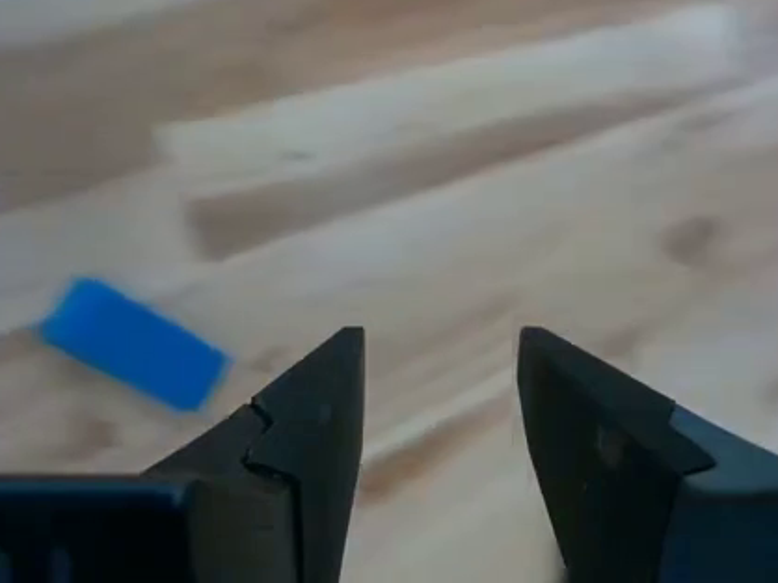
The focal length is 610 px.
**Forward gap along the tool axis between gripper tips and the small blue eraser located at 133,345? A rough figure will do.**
6 cm

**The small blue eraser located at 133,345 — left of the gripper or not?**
yes

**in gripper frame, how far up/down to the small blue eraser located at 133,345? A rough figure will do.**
down 3 cm

